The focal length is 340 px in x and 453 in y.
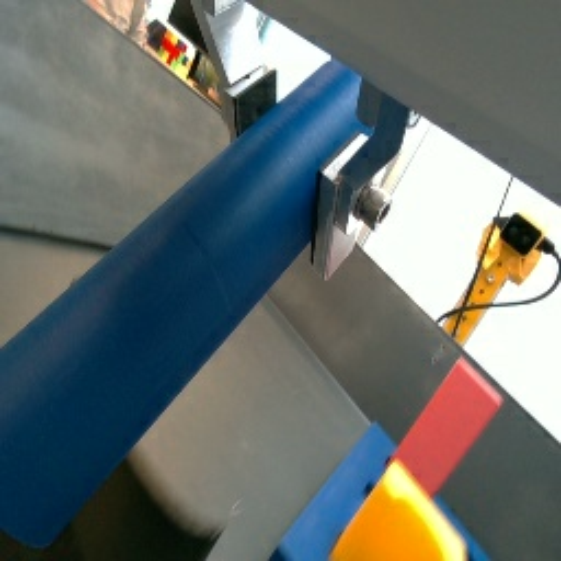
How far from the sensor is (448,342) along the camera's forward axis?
493mm

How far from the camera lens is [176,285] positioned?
96 mm

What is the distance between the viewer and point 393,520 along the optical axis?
7.41 inches

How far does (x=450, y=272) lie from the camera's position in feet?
5.355

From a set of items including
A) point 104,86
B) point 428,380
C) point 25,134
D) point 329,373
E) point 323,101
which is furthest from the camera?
point 329,373

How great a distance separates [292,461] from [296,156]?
27.0 cm

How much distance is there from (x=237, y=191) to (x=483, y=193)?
1.776 metres

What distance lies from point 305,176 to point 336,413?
0.391m

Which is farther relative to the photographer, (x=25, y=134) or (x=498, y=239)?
(x=498, y=239)

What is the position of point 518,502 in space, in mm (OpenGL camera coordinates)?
(312, -214, -433)

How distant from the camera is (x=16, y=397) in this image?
82 millimetres

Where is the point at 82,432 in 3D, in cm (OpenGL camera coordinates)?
(-4.9, -2.9, -8.6)

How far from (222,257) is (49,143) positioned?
313mm

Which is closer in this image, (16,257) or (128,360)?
(128,360)

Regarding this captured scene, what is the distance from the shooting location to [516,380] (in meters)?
1.515

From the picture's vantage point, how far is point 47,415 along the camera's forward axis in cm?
8.3

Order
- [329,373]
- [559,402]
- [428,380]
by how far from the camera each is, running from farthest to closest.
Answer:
1. [559,402]
2. [329,373]
3. [428,380]

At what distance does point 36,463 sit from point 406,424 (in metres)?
0.495

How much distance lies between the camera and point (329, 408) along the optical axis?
0.458 m

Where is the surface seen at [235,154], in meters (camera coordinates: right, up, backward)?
(-0.013, 0.031, -0.112)

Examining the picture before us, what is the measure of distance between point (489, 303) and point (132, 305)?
548 millimetres

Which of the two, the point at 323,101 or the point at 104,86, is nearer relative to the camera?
the point at 323,101

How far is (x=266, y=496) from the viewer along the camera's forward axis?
27.6 centimetres
